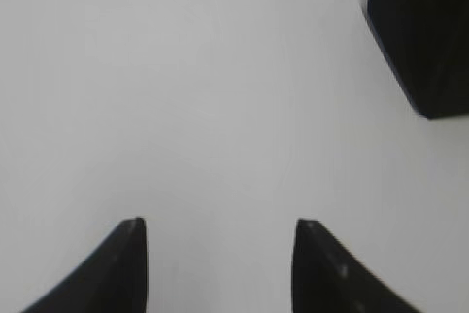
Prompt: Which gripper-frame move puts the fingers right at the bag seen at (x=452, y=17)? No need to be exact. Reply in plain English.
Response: Should be 179 millimetres to the right, 23 millimetres up and 271 millimetres forward.

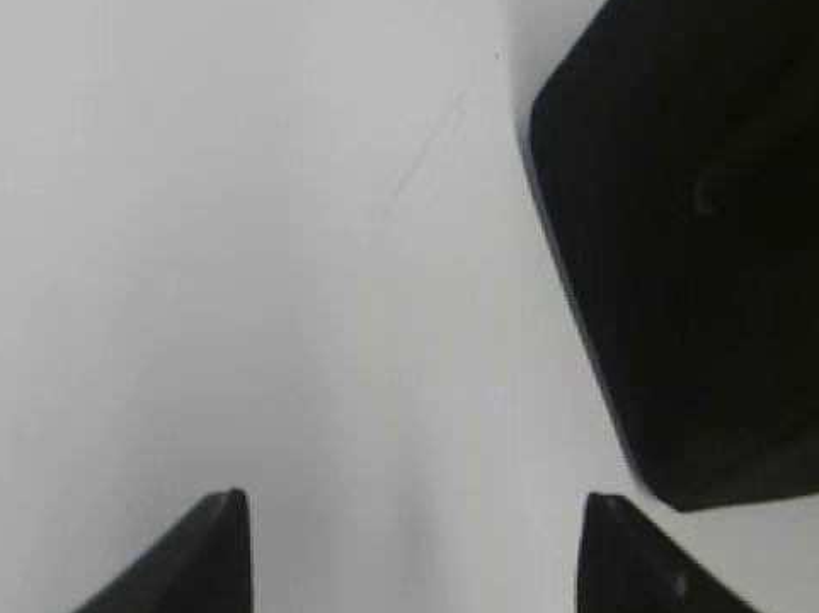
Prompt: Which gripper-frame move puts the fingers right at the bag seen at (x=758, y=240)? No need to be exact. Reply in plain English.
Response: Should be 80 millimetres to the right, 25 millimetres up and 91 millimetres forward.

